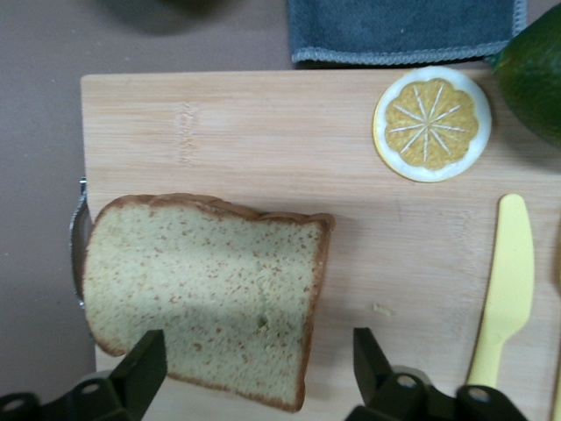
Tell me if the slice at pixel (202,290) would slide into a 0.3 metres opening without touching the sides. Return a boolean. True
In this picture, how far from the camera is the slice at pixel (202,290)? 0.20 metres
